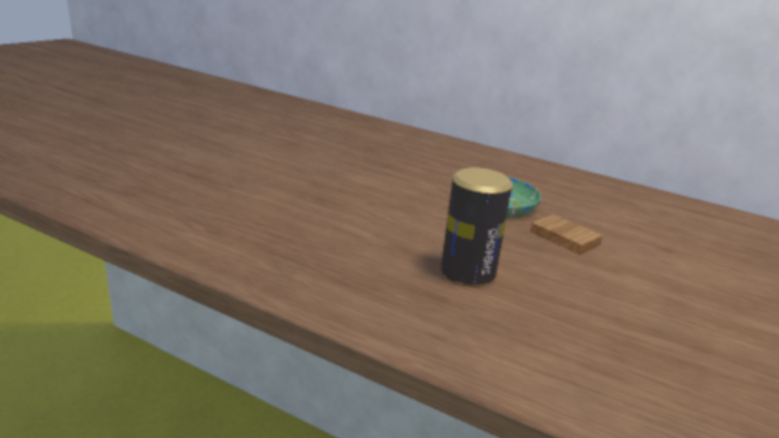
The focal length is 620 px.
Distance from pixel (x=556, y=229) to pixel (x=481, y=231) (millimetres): 203 mm
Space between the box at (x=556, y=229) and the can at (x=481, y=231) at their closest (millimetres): 130 mm
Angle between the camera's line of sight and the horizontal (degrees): 25 deg
